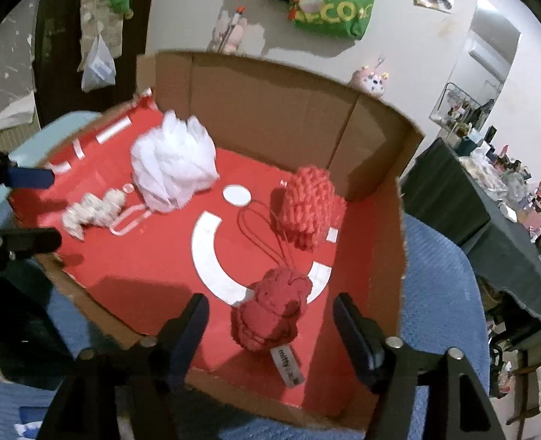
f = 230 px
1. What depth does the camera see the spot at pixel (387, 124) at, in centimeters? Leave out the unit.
21
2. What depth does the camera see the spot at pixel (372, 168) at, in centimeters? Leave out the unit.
25
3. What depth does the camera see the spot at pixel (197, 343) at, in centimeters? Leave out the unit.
8
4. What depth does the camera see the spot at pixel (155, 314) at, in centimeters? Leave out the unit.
14
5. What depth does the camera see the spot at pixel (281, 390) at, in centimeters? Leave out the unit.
13
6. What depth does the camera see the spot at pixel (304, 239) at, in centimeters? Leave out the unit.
21
